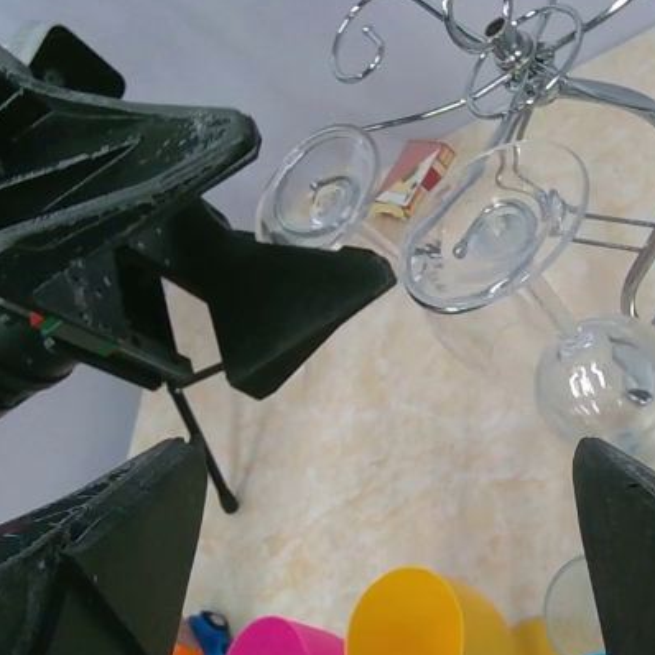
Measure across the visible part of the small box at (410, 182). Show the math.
Actual size ≈ 10.0 cm
Opposite edges: (390, 216), (434, 142)
Size in pixels = √((434 − 390)² + (216 − 142)²) = 86 px
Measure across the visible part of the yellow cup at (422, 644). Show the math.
Actual size ≈ 9.8 cm
Opposite edges: (346, 644), (512, 644)
Size in pixels = 512 − 346 = 166 px
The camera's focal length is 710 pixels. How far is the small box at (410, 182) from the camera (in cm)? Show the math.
Depth = focal length × actual size ÷ size in pixels = 710 × 10.0 ÷ 86 = 82.6 cm
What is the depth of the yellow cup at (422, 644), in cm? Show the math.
Depth = focal length × actual size ÷ size in pixels = 710 × 9.8 ÷ 166 = 41.9 cm
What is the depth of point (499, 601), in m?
0.554
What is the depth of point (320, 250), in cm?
27.4
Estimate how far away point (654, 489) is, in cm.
11.0
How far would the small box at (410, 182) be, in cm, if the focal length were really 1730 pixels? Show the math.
Depth = focal length × actual size ÷ size in pixels = 1730 × 10.0 ÷ 86 = 201.2 cm
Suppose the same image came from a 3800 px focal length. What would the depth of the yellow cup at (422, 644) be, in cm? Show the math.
Depth = focal length × actual size ÷ size in pixels = 3800 × 9.8 ÷ 166 = 224.3 cm
